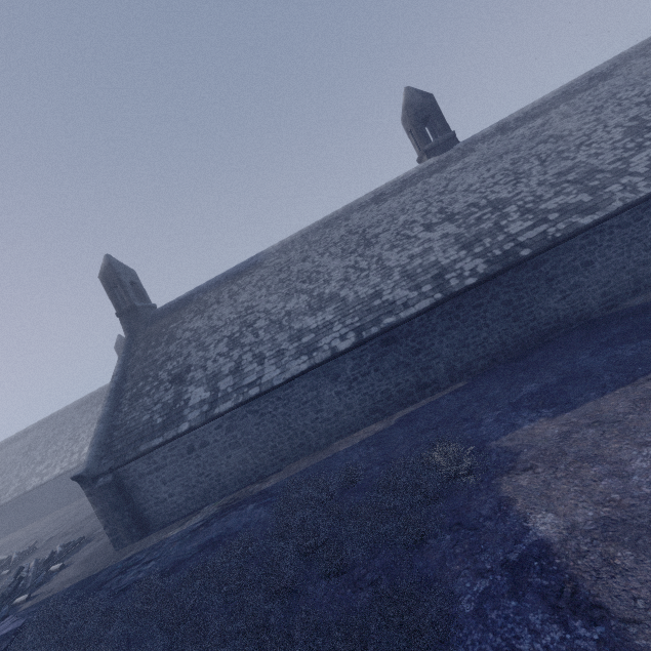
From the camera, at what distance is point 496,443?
7.07 m

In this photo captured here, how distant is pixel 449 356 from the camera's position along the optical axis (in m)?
11.4

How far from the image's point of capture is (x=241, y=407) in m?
12.1

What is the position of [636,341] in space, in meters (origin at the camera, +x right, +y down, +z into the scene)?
(7.76, 0.41, 8.19)

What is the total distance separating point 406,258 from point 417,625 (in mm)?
11300

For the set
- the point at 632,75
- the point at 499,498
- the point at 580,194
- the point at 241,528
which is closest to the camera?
the point at 499,498

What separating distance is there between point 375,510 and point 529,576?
266 centimetres

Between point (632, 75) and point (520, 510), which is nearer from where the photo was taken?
point (520, 510)

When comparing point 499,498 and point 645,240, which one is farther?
point 645,240

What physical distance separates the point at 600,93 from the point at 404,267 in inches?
514

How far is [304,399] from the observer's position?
39.0 ft

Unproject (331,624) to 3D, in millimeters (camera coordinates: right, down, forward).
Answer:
(82, 4069, 4456)

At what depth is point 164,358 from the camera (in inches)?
610

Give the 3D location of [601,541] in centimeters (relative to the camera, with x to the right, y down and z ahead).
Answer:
(344, 270, 409)

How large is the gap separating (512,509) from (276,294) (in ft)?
39.3

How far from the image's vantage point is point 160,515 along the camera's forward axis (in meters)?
12.5

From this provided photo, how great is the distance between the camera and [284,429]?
11989 mm

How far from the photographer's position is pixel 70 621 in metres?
8.30

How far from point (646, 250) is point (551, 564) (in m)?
11.5

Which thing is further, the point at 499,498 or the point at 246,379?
the point at 246,379

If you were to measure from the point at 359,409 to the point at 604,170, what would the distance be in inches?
491

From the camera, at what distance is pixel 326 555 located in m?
5.82

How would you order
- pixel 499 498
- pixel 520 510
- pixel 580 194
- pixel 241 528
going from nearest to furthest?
pixel 520 510 < pixel 499 498 < pixel 241 528 < pixel 580 194
